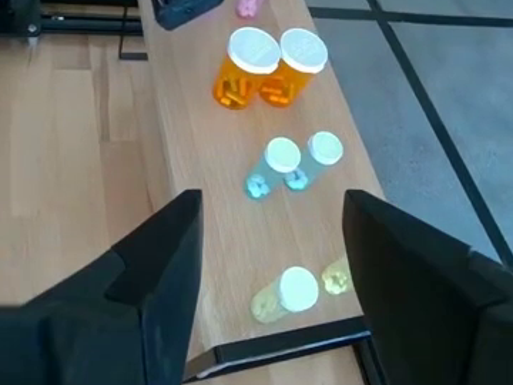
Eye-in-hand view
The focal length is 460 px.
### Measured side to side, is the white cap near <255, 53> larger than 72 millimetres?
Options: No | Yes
No

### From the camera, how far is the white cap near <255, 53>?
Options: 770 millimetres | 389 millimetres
389 millimetres

